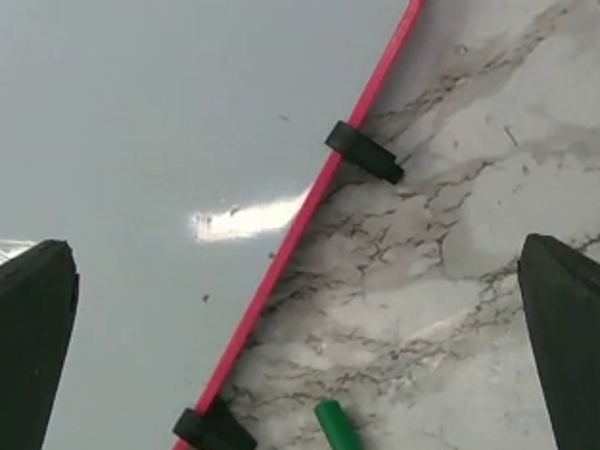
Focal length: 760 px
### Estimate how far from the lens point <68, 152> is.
about 36.6 cm

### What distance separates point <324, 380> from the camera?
about 36.1 cm

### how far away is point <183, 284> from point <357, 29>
about 14.5 cm

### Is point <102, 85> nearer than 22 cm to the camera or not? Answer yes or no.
no

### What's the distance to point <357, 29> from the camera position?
about 33.9 cm

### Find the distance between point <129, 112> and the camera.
about 35.9 cm

